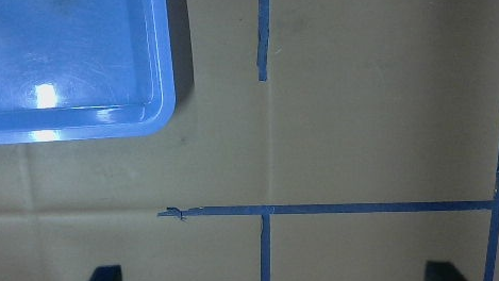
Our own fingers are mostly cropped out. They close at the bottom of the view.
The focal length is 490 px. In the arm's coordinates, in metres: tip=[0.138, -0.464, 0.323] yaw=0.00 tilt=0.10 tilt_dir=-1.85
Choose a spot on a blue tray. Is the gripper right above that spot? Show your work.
Blue tray: at (30, 21)
Spot straight below the gripper: (256, 91)
Offset right in the picture ≈ -0.215 m
Offset up in the picture ≈ 0.070 m
Picture right, in the arm's axes = (cos(yaw), sin(yaw)) = (cos(0.00), sin(0.00)) = (1.000, 0.000)
Picture up, in the arm's axes = (-sin(yaw), cos(yaw)) = (0.000, 1.000)
Move = offset right × picture right + offset up × picture up = -0.215 × (1.000, 0.000) + 0.070 × (0.000, 1.000) = (-0.215, 0.070) m
Target = tip + move = (0.138, -0.464) + (-0.215, 0.070) = (-0.077, -0.394) m
Length of the move = √((-0.215)² + 0.070²) = 0.226 m
Lined up (within 0.02 m)? 0.226 ≥ 0.02, so no
